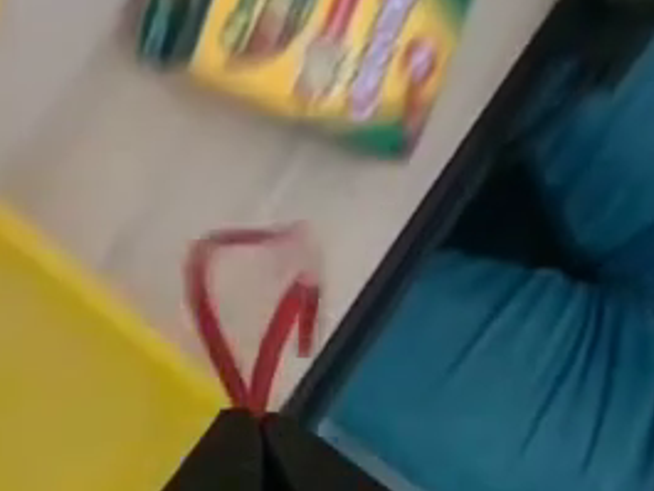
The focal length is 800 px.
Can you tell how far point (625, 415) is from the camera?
69.7 centimeters.
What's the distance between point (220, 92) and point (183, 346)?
9.7 centimeters.
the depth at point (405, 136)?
31.0 centimeters.
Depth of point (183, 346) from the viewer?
30.6 centimeters.
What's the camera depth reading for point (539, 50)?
37.5 centimeters.
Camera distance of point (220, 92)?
29.6 centimeters.
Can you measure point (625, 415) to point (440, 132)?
43.6 centimeters.
